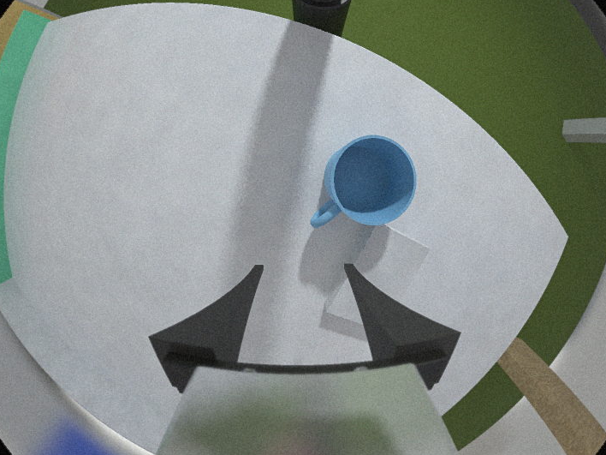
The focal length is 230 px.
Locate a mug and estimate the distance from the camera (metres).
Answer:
(368, 182), 0.286 metres

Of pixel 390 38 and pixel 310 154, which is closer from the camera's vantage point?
pixel 310 154

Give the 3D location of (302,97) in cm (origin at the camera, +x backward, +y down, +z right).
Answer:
(-26.5, -16.8, -0.1)

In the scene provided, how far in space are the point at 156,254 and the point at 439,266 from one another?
45.6 centimetres

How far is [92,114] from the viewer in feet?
0.85

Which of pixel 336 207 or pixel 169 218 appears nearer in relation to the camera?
pixel 336 207

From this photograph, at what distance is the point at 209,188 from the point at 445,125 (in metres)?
0.35

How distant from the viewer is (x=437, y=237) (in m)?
0.31

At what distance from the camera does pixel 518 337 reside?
1323mm

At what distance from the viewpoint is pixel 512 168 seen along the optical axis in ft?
0.90

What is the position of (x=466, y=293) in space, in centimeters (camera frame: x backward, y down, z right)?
(-33.0, 11.9, 29.7)

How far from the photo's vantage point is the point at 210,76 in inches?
10.09

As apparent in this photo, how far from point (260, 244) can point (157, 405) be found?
644mm

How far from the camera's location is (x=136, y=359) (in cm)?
38.9

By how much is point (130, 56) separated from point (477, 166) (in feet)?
2.00

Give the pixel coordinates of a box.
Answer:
(380, 266)

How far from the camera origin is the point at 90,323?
37.3 centimetres

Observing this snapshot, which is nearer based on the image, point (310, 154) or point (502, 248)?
point (310, 154)

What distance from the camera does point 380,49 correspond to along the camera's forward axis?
2.872ft
